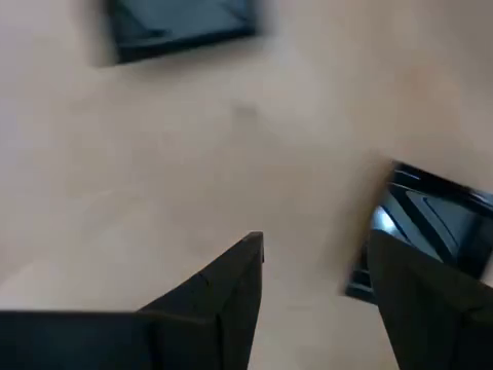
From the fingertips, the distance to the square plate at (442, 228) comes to 3 inches.
